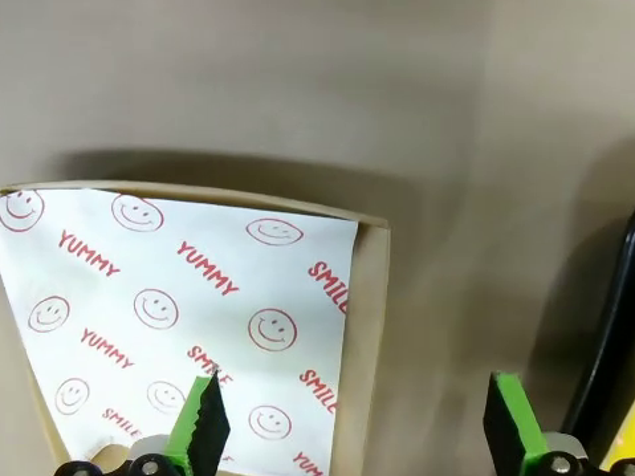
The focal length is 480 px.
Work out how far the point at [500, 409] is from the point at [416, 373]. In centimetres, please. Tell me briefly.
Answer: It's about 6.0 centimeters.
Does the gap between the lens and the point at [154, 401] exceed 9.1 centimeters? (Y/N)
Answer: Y
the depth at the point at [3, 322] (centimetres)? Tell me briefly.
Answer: I'd estimate 19.8 centimeters.
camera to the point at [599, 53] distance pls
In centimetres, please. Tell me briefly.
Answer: 13.0 centimeters.
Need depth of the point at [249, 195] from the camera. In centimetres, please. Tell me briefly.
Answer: 14.1 centimeters from the camera.
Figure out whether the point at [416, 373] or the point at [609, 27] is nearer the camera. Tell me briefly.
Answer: That would be the point at [609, 27].
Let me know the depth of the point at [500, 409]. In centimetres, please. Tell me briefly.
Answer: Roughly 11.4 centimeters from the viewpoint.
